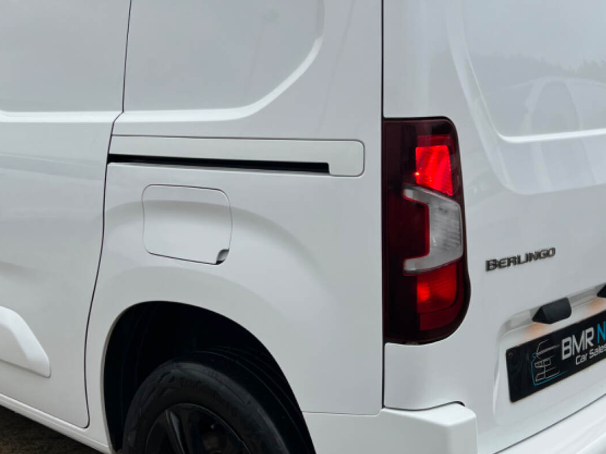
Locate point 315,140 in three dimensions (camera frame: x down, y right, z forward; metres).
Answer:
(-0.18, 0.03, 1.74)

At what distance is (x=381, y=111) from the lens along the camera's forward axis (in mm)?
1651

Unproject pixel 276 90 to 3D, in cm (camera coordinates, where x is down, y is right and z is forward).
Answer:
(-30, -6, 182)

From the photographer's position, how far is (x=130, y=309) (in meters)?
2.19

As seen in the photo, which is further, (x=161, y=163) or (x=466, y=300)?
(x=161, y=163)

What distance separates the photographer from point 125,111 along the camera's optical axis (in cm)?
216

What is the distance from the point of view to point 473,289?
1.73 meters

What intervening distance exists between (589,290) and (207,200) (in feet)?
3.13

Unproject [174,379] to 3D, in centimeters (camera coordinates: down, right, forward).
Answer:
(38, -32, 208)

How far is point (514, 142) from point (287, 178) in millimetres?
491

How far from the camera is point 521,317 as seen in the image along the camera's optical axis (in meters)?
1.87

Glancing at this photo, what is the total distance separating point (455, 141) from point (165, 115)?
753 mm

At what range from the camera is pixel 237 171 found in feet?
6.17

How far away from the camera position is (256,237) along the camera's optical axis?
1.85 meters

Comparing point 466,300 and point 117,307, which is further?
point 117,307

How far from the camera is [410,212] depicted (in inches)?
65.4

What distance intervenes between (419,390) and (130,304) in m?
0.82

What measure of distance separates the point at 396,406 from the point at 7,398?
1.53 meters

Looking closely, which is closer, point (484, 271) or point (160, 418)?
point (484, 271)

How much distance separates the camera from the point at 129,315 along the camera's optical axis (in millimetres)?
2221

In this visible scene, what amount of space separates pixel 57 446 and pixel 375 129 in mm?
2171
